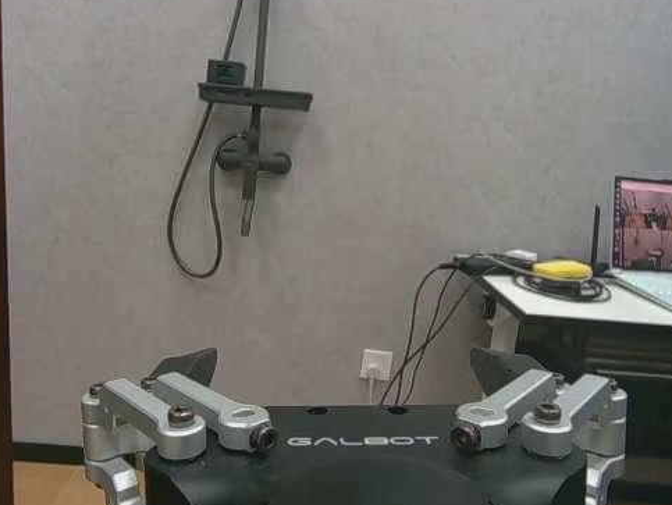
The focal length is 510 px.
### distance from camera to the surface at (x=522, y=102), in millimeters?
approximately 1261 millimeters

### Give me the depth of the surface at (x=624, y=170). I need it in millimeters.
approximately 1319 millimeters

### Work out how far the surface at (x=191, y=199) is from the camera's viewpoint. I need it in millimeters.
approximately 1259 millimeters

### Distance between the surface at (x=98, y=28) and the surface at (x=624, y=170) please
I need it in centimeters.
approximately 136 centimeters

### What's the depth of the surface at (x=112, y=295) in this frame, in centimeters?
approximately 131 centimeters

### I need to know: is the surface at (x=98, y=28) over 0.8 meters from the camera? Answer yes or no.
yes

